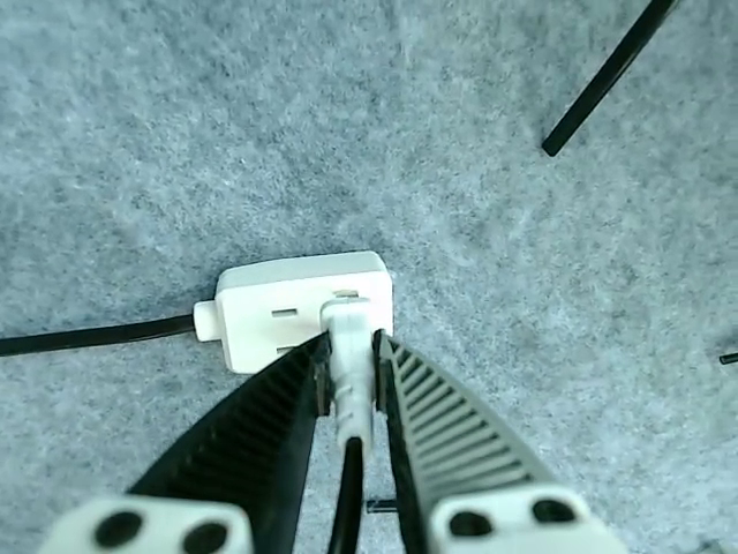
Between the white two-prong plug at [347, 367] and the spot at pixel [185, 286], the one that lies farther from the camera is the spot at pixel [185, 286].
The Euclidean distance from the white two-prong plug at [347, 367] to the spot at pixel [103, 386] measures 8.4 cm.
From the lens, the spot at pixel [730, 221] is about 16.8 cm away.
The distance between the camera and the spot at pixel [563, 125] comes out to 14.3 cm.
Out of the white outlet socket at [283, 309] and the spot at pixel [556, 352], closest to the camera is the white outlet socket at [283, 309].
